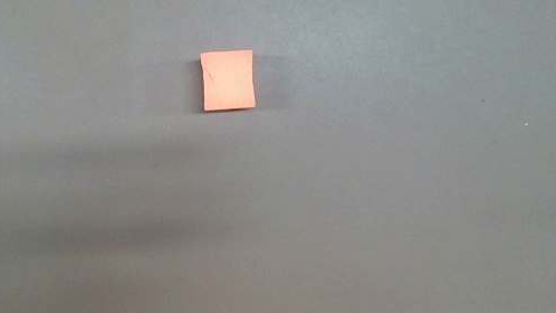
the orange block near (x=228, y=79) width (real) (cm): 5.7
range to the orange block near (x=228, y=79) (cm): 50.2
